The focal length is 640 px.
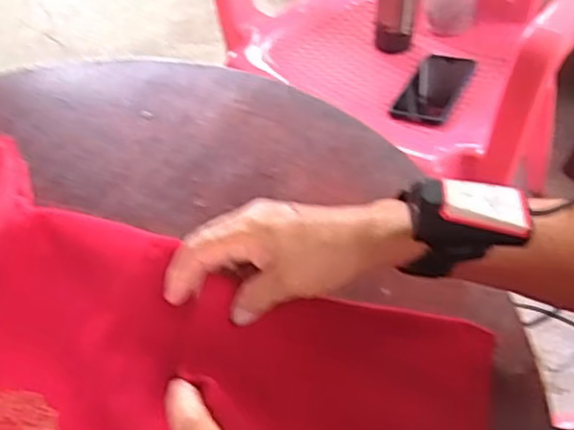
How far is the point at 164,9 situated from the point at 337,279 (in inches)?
53.09

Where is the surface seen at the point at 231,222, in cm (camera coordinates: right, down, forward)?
(-3.4, 0.3, 41.1)

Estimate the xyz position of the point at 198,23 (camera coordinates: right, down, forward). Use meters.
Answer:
(-0.213, -0.465, 1.522)

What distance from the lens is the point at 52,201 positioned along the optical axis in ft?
2.018

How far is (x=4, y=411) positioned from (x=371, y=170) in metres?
0.340

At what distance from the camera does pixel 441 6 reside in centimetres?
89.5

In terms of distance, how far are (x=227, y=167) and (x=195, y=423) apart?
0.283 metres

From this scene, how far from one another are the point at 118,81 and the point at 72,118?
67 millimetres

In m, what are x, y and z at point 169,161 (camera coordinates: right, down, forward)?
(-0.110, -0.053, 0.616)

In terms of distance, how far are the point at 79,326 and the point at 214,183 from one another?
0.171 metres

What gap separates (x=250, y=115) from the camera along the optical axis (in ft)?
2.093

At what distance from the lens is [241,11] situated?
924 millimetres

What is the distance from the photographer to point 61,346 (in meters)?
0.491

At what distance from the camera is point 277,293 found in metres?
0.416

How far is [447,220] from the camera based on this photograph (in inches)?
14.00

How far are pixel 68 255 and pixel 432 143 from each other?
0.452 m

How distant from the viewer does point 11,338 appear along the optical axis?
0.499 meters

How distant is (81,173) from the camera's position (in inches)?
24.52
